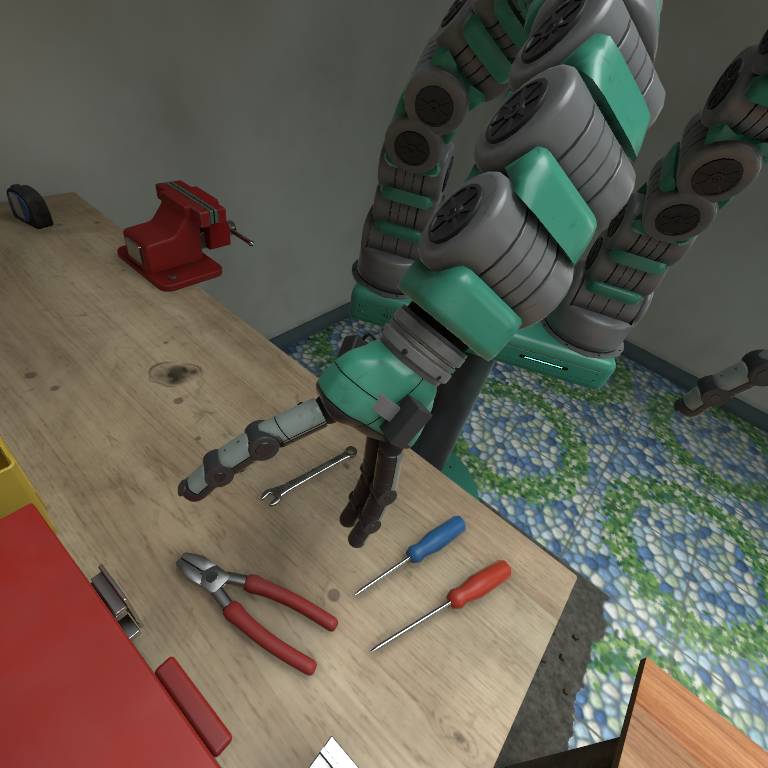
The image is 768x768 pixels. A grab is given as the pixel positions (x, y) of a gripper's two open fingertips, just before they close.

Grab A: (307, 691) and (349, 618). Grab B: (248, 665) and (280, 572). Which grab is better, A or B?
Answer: B

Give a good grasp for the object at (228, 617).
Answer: [[226, 640], [271, 573]]

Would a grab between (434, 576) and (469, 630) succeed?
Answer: Yes

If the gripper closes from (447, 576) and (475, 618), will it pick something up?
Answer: Yes

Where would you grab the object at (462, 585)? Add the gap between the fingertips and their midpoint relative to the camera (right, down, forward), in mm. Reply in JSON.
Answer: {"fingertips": [[445, 581], [464, 621]], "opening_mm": 43, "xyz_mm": [77, 236, 458]}

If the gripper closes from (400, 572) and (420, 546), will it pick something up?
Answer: No

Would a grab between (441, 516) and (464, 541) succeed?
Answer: No

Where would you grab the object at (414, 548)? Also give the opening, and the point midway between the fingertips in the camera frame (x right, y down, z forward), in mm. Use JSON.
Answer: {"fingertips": [[400, 544], [422, 574]], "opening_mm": 41, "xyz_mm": [31, 201, 482]}

